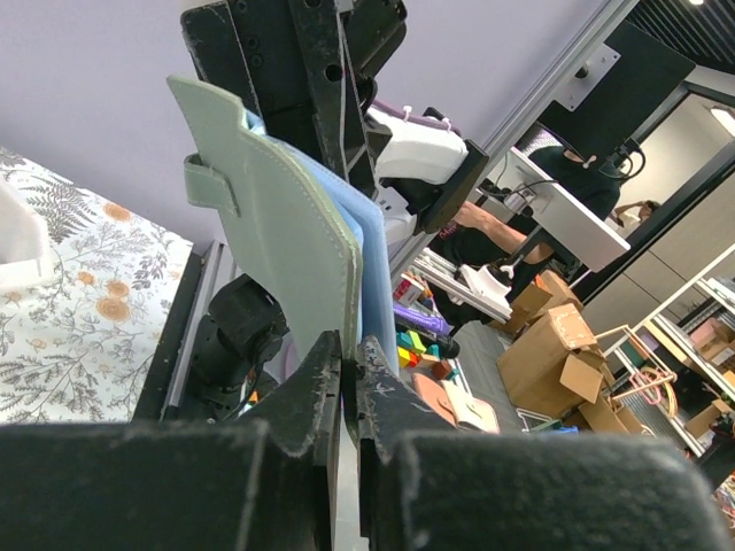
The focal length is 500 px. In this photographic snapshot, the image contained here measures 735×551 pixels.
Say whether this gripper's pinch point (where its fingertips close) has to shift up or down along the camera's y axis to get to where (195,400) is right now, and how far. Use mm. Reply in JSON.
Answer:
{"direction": "down", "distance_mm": 122}

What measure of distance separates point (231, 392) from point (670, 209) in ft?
15.394

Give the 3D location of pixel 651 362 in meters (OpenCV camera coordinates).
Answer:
(2.205, 0.674, 3.864)

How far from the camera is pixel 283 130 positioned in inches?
9.03

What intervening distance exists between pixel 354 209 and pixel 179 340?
54.9 cm

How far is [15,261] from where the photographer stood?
532mm

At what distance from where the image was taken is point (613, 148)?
88.4cm

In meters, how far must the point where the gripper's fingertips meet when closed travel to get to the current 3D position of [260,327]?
0.390

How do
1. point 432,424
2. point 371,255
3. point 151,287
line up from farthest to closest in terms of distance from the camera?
point 151,287
point 371,255
point 432,424

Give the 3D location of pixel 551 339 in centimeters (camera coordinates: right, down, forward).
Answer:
(117.1, 40.7, 316.9)

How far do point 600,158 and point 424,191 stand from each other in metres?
0.482

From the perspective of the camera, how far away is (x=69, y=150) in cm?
73.5

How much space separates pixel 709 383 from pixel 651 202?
5.488ft

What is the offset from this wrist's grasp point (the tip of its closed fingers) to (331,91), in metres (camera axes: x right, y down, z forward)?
(-0.009, -0.099, 0.061)

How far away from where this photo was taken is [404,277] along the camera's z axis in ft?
3.788

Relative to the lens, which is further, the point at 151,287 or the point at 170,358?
the point at 151,287

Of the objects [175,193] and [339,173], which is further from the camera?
[175,193]

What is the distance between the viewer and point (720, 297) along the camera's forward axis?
3.706m

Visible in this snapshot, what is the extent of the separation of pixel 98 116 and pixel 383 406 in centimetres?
79.0

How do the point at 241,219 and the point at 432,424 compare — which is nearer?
the point at 432,424

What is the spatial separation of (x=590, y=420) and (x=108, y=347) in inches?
130.71

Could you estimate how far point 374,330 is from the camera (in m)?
0.143

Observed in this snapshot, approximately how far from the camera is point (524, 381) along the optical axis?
3.181 m

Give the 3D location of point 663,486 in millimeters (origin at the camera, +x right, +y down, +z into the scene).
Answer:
(19, 14, 32)

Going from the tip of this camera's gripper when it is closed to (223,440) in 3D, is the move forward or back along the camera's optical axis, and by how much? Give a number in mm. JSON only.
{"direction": "back", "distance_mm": 116}

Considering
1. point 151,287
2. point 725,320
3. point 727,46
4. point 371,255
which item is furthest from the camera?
point 727,46

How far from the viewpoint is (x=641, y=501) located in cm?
3.1
